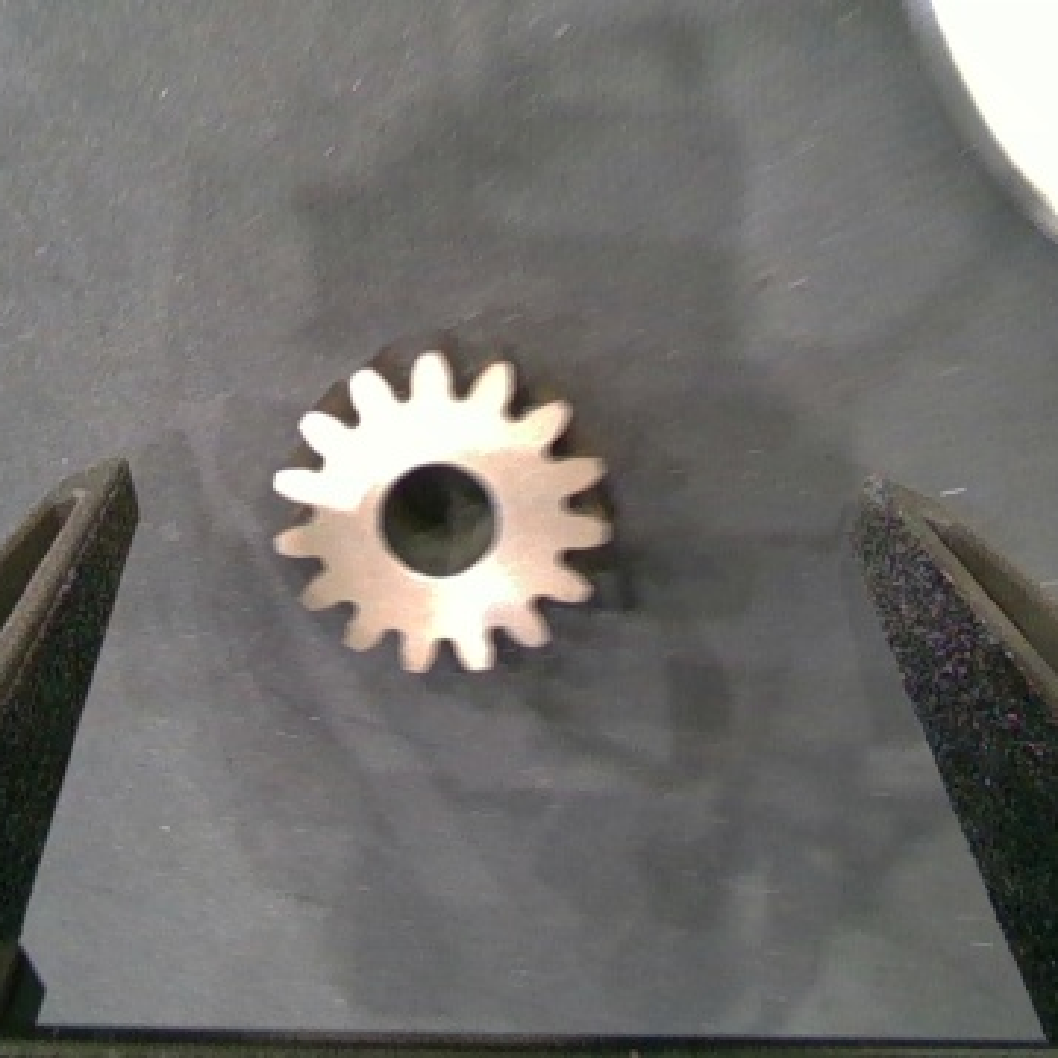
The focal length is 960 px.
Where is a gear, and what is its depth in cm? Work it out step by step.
Pixel: (436, 456)
Edges: (434, 353), (448, 638)
Size in pixels = √((448 − 434)² + (638 − 353)²) = 285 px
Physical size ≈ 3.9 cm
Depth = focal length × physical size / size in pixels = 960 × 3.9 / 285 = 13.1 cm
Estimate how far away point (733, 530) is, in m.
0.14
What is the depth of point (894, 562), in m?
0.12
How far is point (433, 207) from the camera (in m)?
0.13
